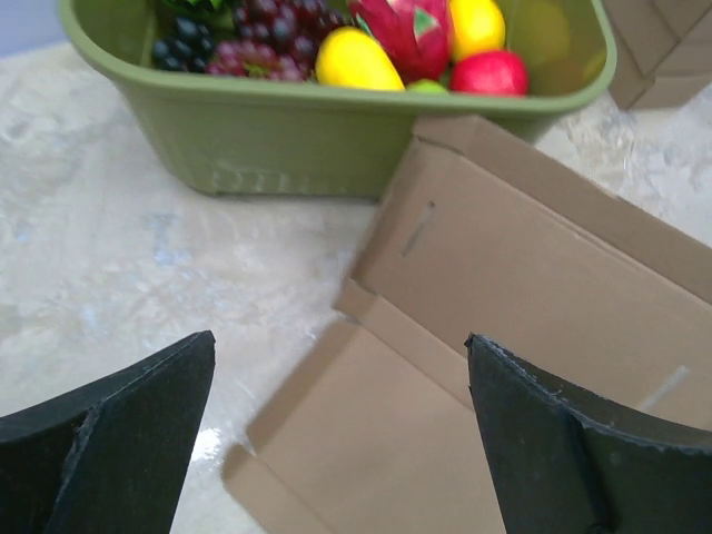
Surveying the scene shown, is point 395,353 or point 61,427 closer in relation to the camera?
point 61,427

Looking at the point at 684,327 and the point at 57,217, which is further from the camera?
the point at 57,217

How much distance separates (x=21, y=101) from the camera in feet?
1.378

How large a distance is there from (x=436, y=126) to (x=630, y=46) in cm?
36.7

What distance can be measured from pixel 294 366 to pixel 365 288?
8.8cm

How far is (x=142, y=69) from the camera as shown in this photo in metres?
0.250

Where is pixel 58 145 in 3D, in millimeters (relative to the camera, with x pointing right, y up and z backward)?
(-290, 119, -408)

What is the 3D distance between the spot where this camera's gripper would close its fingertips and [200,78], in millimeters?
196

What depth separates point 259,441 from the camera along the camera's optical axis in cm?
33.7

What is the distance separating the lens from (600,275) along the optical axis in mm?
279

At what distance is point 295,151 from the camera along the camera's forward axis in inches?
12.99

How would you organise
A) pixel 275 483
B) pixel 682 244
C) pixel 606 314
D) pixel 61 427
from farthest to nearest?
pixel 275 483 > pixel 606 314 > pixel 682 244 > pixel 61 427

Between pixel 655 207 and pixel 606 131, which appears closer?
pixel 655 207

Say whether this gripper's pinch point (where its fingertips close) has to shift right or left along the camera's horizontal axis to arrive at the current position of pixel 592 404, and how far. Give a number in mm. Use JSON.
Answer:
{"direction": "right", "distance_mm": 55}

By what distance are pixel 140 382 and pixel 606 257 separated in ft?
0.904

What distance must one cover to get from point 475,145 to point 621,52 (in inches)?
14.46

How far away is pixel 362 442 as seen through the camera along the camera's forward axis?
344mm

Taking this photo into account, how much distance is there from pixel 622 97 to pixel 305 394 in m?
0.515

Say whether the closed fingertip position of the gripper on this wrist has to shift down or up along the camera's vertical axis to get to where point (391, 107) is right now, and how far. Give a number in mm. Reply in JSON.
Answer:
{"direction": "up", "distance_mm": 129}

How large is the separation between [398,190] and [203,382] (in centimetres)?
22.4

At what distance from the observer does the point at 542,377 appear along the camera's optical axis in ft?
0.337

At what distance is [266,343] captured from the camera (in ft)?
1.202

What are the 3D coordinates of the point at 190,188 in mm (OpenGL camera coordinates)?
(-164, 78, -410)

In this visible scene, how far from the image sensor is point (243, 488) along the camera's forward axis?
0.323 meters

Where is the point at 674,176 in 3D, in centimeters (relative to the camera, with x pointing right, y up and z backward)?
(36.8, 11.1, -50.6)

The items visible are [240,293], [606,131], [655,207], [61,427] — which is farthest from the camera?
[606,131]

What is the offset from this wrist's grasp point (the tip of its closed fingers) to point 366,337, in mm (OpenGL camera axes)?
(11, -32, -220)
